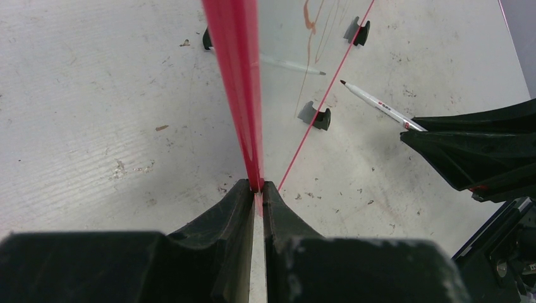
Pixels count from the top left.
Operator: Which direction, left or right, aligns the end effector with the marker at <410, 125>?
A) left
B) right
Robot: B
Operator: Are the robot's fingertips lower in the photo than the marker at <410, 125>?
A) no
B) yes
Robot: B
